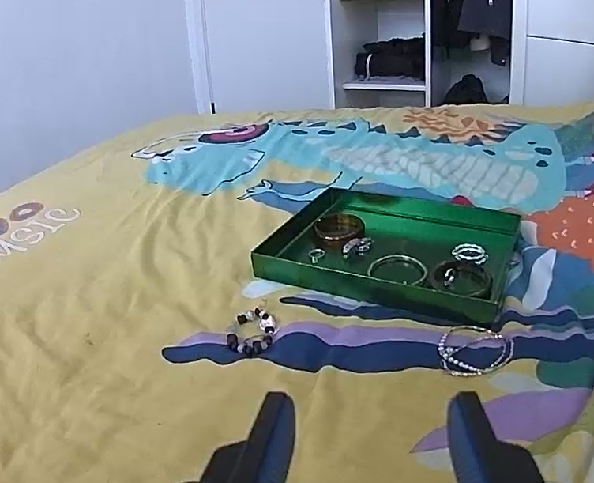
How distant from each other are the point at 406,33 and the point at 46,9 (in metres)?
1.730

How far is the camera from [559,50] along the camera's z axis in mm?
1432

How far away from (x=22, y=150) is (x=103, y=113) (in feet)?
1.695

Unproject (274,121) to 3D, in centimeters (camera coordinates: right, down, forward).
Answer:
(-6.8, -33.4, 132.8)

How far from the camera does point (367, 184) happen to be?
2.711 ft

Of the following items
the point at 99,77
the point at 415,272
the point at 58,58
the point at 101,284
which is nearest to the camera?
the point at 415,272

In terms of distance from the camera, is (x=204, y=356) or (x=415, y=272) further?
(x=415, y=272)

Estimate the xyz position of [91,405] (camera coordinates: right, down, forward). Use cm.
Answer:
(-21.6, 16.0, 44.5)

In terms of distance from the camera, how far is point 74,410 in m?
0.441

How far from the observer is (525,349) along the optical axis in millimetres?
421

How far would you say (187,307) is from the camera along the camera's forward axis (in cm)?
57.9

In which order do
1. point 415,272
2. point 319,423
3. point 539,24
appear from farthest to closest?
point 539,24 → point 415,272 → point 319,423

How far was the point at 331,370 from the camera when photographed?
45.5 cm

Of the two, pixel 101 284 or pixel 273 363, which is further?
pixel 101 284

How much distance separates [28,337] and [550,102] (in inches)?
67.20

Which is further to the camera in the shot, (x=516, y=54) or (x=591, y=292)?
(x=516, y=54)

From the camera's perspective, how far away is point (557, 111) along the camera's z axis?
1.228 m

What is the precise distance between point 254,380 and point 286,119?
1.050 m

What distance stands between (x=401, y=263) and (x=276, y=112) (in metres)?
1.039

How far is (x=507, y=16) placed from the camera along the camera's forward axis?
4.884 feet

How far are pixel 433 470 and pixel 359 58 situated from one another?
1.939 meters

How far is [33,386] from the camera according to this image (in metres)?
0.471

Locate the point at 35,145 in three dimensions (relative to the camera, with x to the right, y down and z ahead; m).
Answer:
(-1.234, -0.459, 2.007)
